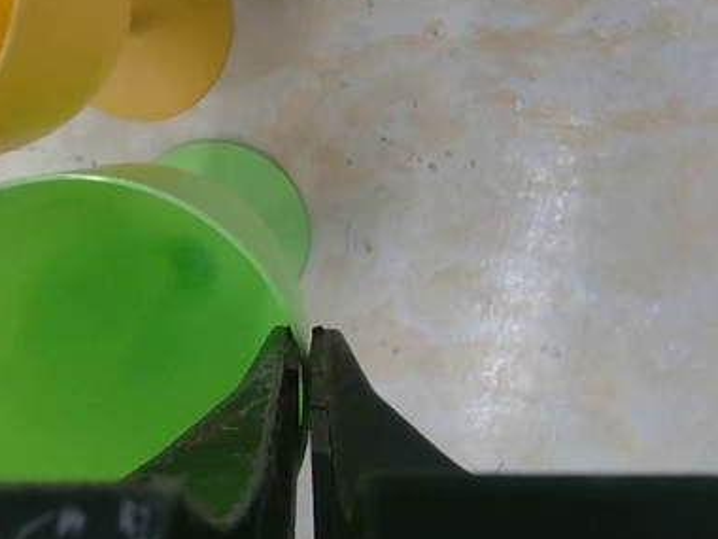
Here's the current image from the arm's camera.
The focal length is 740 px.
Q1. Estimate how far the surface at <539, 80> lies from the surface at <499, 167> in the physical scene. Use centimeters.
A1. I'd say 3.5 cm.

Q2. Say the depth of the surface at <293, 156>. Use centimeters.
A2. The camera is 28.9 cm from the surface at <293, 156>.

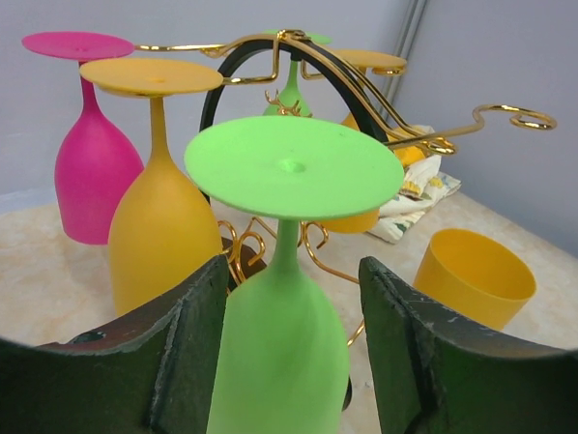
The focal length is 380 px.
Q3. Estimate how far the surface at <22, 158> lies from the surface at <479, 73> in the physical scene. Use centimeters.
A3. I'd say 80.7 cm.

Q4. Say the depth of the surface at <22, 158>. Use centimeters.
A4. The camera is 50.0 cm from the surface at <22, 158>.

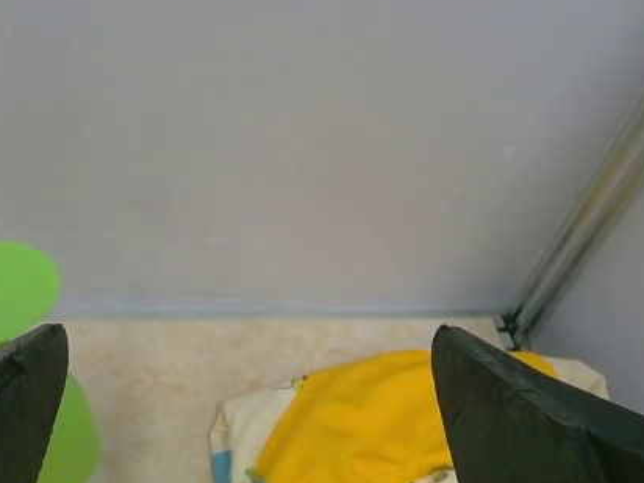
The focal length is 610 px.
Q5. Estimate how far the surface at <285, 203> lies from the surface at <604, 294> in the physical scene. Use centimeters.
A5. I'd say 33.4 cm.

Q6. Say the depth of the surface at <604, 294>. Use centimeters.
A6. The camera is 63.8 cm from the surface at <604, 294>.

